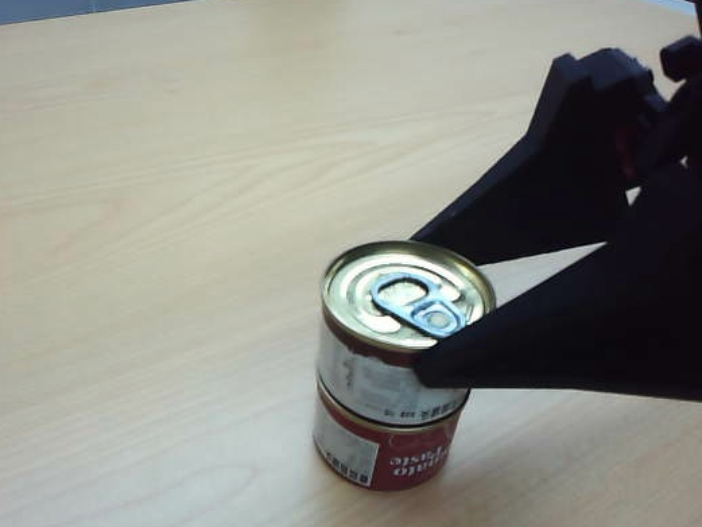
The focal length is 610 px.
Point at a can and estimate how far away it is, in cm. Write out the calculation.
Position in the image: (395, 295)
Edges: (370, 418), (423, 244)
Apparent span = sqrt((423 - 370)^2 + (418 - 244)^2) = 182 px
Actual span: about 6.0 cm
Depth = focal length * actual span / apparent span = 610 * 6.0 / 182 = 20.1 cm
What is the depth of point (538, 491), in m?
0.226
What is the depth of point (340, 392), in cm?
19.7
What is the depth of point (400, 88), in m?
0.511
